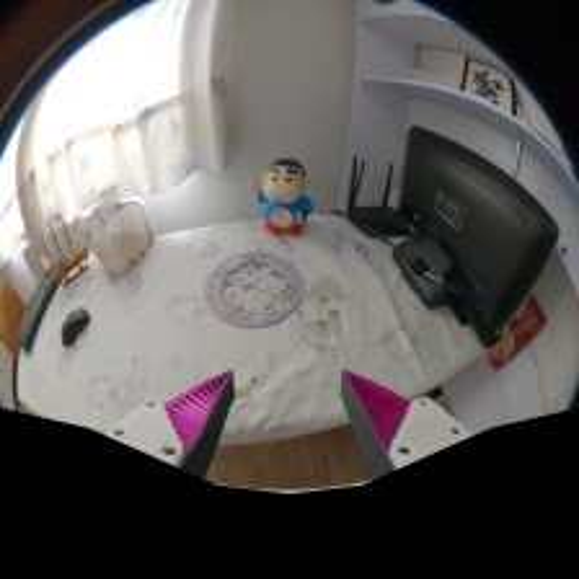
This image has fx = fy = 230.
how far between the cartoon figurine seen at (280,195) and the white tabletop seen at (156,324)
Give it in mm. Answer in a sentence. The direct distance between the cartoon figurine seen at (280,195) and the white tabletop seen at (156,324) works out to 418 millimeters.
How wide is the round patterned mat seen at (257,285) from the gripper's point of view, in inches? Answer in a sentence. From the image, the width of the round patterned mat seen at (257,285) is estimated at 8.9 inches.
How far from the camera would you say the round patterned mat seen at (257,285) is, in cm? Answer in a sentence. The round patterned mat seen at (257,285) appears at a camera distance of 51.2 centimeters.
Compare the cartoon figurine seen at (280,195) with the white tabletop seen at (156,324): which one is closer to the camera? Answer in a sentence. Of the cartoon figurine seen at (280,195) and the white tabletop seen at (156,324), the one in front from the camera's view is the white tabletop.
